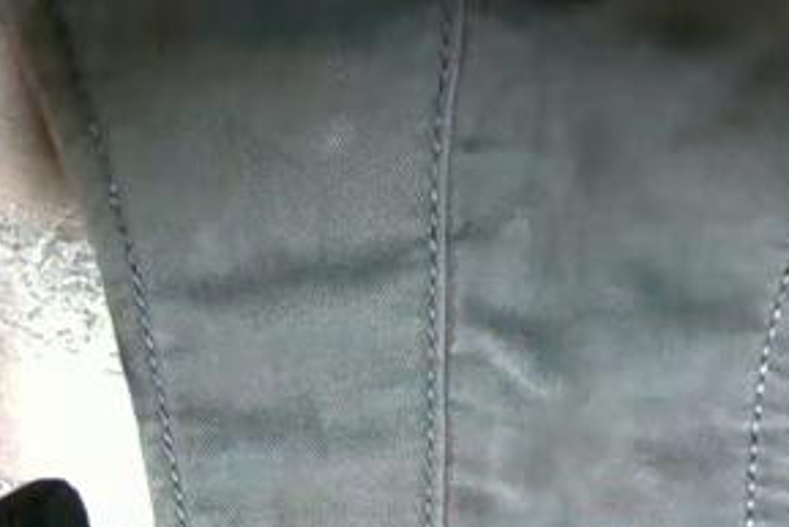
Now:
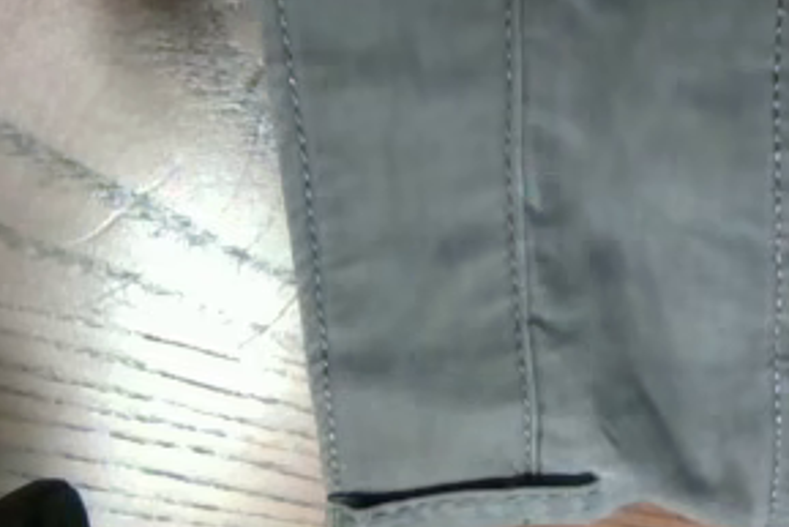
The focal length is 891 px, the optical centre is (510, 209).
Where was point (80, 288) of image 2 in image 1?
out of view
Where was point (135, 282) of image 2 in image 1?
out of view
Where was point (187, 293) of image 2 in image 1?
out of view
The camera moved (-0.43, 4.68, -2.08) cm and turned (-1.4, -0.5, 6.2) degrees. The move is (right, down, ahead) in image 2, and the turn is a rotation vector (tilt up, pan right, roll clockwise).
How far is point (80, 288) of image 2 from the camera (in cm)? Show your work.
Match in image 1: out of view, so can't triangulate
Depth by eye ≈ 15.6 cm
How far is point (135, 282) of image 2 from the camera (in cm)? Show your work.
Match in image 1: out of view, so can't triangulate
Depth by eye ≈ 15.8 cm
